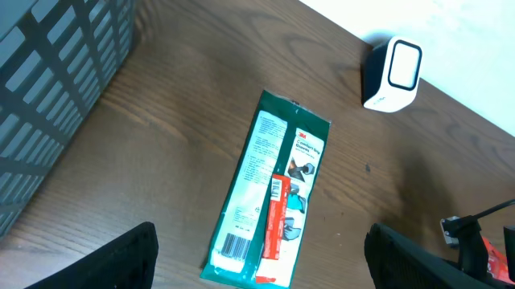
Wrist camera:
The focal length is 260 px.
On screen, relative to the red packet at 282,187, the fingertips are lower.
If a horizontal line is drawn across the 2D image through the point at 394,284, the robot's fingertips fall above it.
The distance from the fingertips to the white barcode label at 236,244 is 29.4 centimetres.
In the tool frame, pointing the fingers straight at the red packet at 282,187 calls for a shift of 3.5 centimetres right and 16.6 centimetres down.
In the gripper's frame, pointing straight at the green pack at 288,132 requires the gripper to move down.
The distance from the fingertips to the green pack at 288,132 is 34.7 centimetres.
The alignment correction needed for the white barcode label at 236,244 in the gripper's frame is 3.2 centimetres left and 21.5 centimetres down.
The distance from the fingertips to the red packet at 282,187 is 31.4 centimetres.
